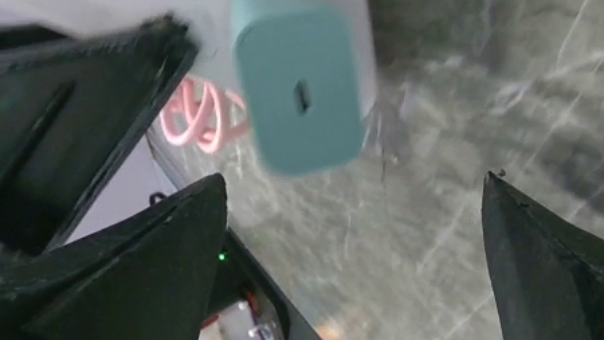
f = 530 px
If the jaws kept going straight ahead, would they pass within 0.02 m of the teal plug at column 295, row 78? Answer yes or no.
no
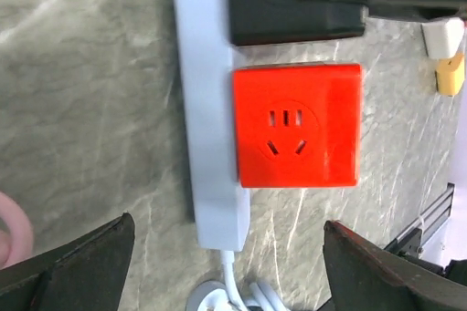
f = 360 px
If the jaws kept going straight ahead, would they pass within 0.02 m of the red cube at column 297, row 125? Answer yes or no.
no
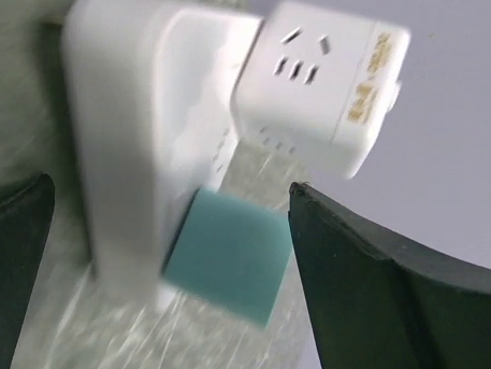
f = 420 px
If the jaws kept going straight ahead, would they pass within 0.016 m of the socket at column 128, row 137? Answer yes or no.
no
